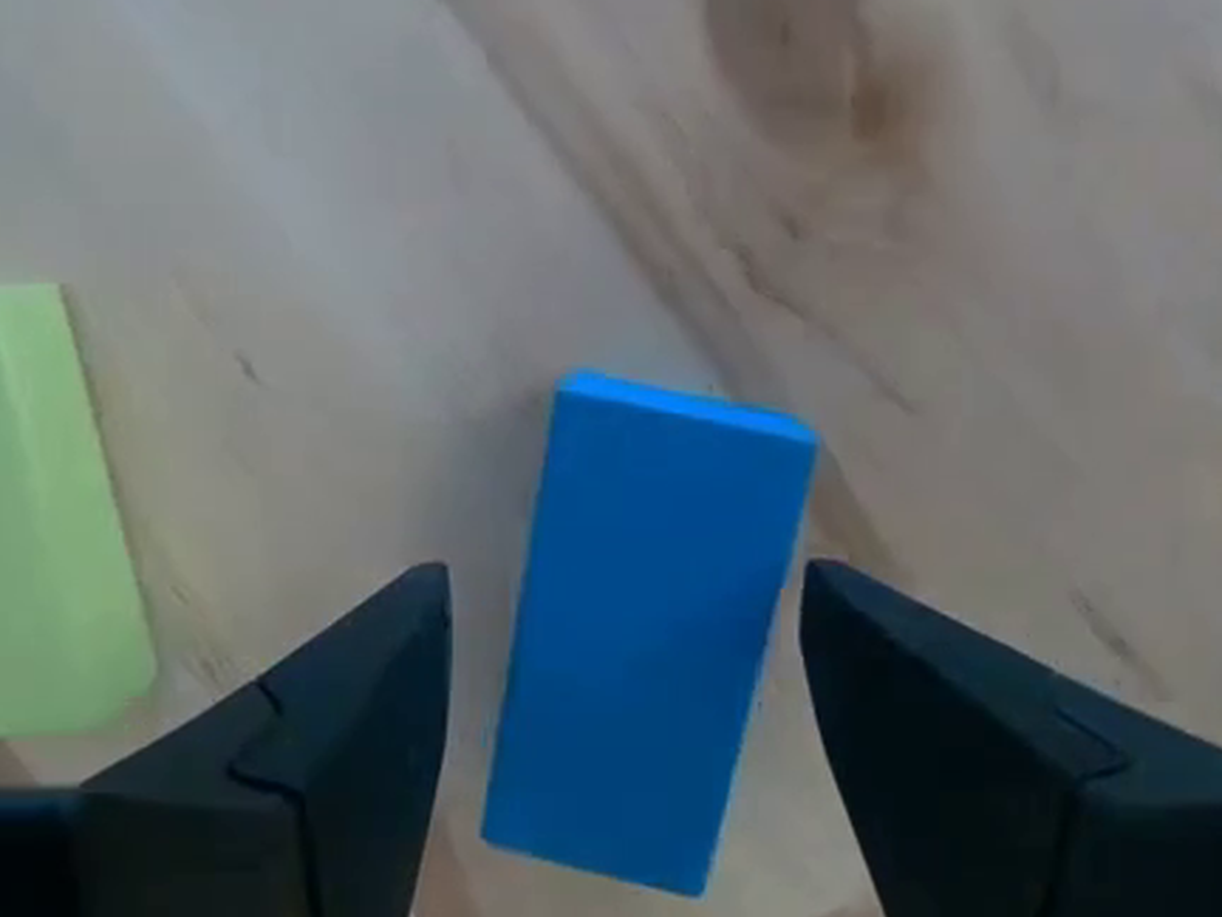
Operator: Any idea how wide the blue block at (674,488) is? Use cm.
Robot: ~3 cm
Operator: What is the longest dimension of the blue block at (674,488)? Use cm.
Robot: ~6 cm
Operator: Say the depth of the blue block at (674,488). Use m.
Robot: ~0.11 m
